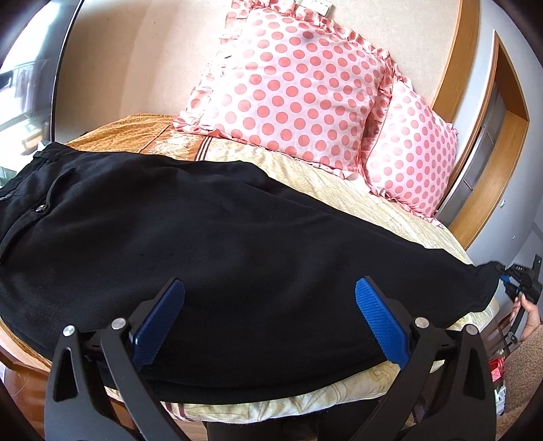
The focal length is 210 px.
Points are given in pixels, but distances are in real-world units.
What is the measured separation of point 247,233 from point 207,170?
10.6 cm

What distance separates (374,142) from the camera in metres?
0.556

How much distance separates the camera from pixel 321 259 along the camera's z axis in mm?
210

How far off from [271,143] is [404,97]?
451 millimetres

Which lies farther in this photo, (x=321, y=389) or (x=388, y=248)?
(x=388, y=248)

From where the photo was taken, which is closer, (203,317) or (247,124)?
(203,317)

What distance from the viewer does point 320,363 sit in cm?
11.5

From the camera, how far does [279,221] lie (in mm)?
235

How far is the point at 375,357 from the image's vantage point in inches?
5.01

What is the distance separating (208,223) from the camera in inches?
7.30

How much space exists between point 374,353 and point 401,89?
0.690 m

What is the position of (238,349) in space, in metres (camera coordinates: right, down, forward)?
(-0.020, 0.076, 0.106)

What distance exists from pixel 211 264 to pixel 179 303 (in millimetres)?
55

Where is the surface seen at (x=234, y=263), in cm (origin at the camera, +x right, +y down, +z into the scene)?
(-2.9, 3.3, 16.1)

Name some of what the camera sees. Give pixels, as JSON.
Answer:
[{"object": "small button", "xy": [41, 209]}]

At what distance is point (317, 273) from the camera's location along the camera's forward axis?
0.190 metres

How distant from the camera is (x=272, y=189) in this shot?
0.866 feet

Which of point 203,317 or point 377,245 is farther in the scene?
point 377,245
